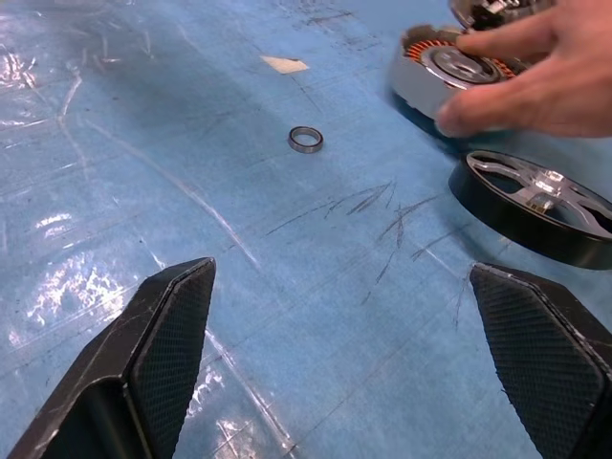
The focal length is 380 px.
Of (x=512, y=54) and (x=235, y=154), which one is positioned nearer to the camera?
(x=235, y=154)

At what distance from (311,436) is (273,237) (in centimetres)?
8.1

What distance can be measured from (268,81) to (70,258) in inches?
6.49

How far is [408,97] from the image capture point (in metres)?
0.242

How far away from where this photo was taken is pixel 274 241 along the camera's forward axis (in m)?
0.167

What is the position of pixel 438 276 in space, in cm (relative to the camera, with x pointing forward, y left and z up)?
(16.9, -6.1, -2.0)

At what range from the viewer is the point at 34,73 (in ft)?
0.714

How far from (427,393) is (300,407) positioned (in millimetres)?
47

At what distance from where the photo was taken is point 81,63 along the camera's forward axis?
230 mm

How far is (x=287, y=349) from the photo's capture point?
0.137 meters

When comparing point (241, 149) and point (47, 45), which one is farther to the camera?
point (47, 45)

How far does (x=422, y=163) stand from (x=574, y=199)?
0.249 feet

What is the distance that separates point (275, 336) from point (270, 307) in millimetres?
12

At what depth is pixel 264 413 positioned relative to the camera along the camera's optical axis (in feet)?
0.401

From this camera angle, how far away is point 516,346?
0.082m

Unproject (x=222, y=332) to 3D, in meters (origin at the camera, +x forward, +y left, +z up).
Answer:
(0.137, 0.029, -0.037)

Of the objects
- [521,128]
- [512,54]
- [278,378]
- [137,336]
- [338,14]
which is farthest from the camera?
[338,14]

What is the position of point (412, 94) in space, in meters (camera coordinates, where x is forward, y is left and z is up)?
(0.239, -0.070, 0.087)

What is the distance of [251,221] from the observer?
0.172 m

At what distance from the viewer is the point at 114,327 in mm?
68

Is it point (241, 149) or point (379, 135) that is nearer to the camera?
point (241, 149)

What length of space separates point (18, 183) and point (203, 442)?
138 mm

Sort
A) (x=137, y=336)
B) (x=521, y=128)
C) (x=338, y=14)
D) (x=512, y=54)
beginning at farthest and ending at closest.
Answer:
(x=338, y=14) > (x=512, y=54) > (x=521, y=128) > (x=137, y=336)
